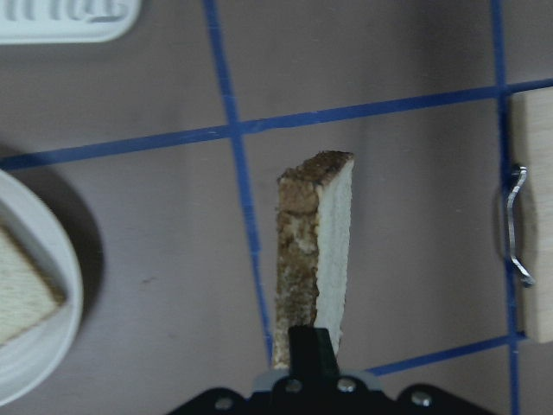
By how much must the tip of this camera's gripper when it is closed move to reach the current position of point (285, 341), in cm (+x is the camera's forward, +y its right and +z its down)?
(0.6, -0.9, -0.2)

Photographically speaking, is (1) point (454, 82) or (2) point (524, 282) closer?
(1) point (454, 82)

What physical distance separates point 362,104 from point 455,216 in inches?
5.26

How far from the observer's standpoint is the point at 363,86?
1.073ft

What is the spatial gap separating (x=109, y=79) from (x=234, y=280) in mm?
184

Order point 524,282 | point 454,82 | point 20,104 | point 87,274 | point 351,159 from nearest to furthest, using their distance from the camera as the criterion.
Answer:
point 351,159 → point 20,104 → point 87,274 → point 454,82 → point 524,282

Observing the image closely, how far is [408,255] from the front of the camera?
360mm

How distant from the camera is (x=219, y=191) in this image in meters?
0.323

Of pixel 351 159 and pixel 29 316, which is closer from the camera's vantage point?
pixel 351 159

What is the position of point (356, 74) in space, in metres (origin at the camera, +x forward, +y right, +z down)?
(0.324, 0.063, -0.107)

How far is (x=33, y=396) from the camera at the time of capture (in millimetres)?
329

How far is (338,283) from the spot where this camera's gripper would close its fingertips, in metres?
0.077

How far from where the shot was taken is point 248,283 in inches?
13.41

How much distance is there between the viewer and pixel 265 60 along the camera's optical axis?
31.1cm

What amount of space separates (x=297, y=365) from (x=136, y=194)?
22.8cm

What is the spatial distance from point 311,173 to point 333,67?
0.613ft

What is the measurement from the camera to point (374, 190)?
1.130 feet

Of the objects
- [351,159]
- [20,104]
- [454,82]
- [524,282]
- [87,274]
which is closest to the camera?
[351,159]

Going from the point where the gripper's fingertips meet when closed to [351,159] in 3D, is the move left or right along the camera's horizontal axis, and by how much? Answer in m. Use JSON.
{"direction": "right", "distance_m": 0.030}

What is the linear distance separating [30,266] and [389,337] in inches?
11.95

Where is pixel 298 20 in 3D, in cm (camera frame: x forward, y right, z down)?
(31.0, 1.6, -14.4)

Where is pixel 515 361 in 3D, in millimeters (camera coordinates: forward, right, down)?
(399, 237, 154)

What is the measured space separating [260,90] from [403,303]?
0.228 meters

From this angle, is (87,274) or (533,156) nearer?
(87,274)

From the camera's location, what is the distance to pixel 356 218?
346 millimetres

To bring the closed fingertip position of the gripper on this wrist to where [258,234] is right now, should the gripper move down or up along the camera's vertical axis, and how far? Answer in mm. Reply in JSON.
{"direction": "up", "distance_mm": 35}

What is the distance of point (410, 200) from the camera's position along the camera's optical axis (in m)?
0.351
